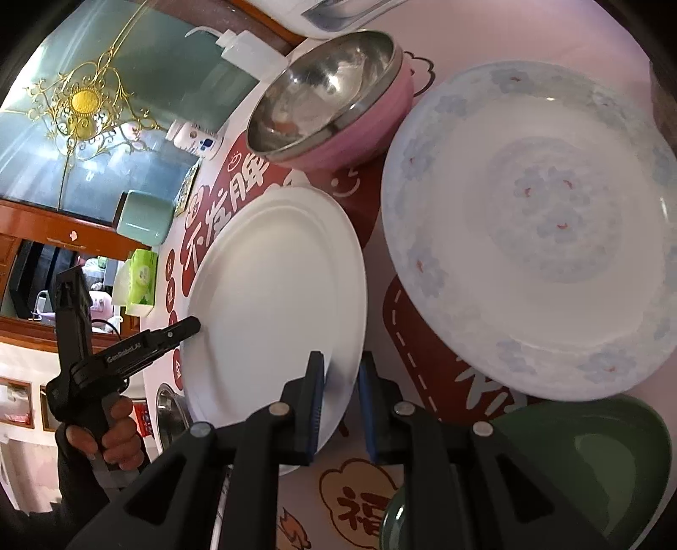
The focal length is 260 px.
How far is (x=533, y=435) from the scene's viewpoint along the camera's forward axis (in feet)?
0.244

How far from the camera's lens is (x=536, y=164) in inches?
3.90

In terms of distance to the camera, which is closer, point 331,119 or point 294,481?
point 331,119

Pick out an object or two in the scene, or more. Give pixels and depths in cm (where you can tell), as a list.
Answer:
- green bowl (593,470)
- floral plate (538,236): 9.6 cm

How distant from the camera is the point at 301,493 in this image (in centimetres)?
16.0

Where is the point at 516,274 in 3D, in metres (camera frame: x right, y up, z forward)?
(0.082, 0.008, 0.100)

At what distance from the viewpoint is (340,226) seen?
136 millimetres

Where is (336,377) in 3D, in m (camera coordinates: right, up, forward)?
(-0.001, -0.039, 0.114)

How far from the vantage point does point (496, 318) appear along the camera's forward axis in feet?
0.327

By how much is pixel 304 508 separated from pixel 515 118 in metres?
0.318

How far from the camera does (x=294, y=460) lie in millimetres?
62

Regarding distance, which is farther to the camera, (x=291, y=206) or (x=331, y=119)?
(x=291, y=206)

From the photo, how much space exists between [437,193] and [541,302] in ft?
0.251

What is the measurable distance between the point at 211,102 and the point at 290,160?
0.465m

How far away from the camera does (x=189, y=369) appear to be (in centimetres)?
21.9

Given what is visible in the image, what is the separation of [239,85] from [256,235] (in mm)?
434

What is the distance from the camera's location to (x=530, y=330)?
0.295 ft

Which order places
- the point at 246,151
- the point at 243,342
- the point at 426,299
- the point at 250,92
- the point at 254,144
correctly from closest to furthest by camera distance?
1. the point at 426,299
2. the point at 254,144
3. the point at 243,342
4. the point at 246,151
5. the point at 250,92
